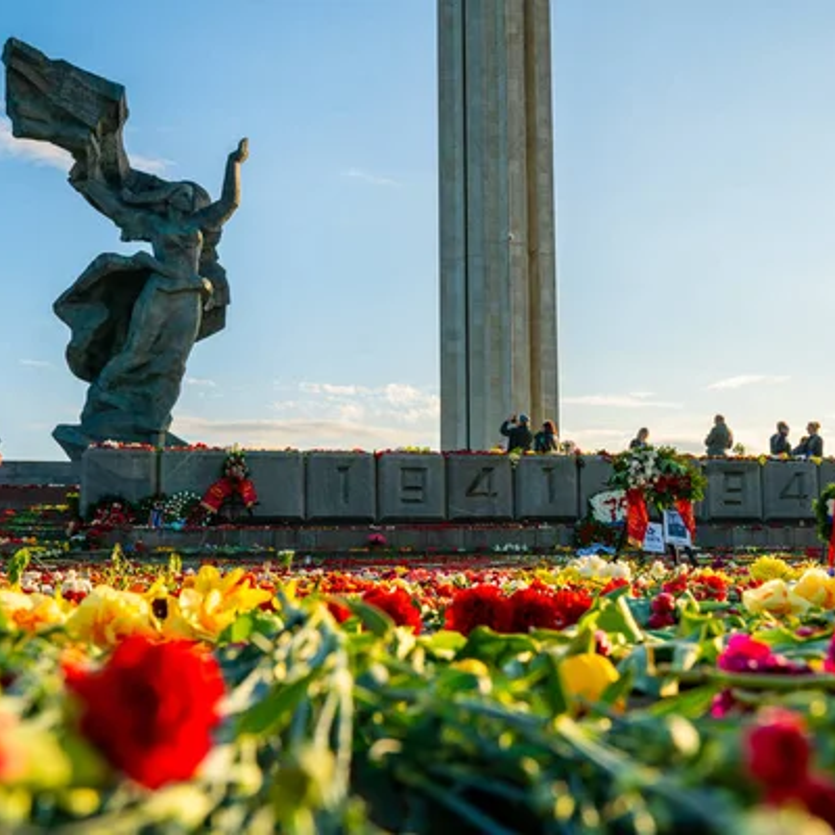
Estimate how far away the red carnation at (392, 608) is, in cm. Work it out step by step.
Opposite edges: (366, 590), (420, 630)
Real span ≈ 10.9 cm
Apparent span = sqrt((420 - 366)^2 + (630 - 590)^2) = 67 px
Focal length ≈ 1190 px
Distance = focal length * real span / apparent span = 1190 * 10.9 / 67 = 193.6 cm
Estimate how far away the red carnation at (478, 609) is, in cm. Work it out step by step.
Opposite edges: (445, 611), (510, 611)
Real span ≈ 11.1 cm
Apparent span = 510 - 445 = 65 px
Distance = focal length * real span / apparent span = 1190 * 11.1 / 65 = 203.2 cm
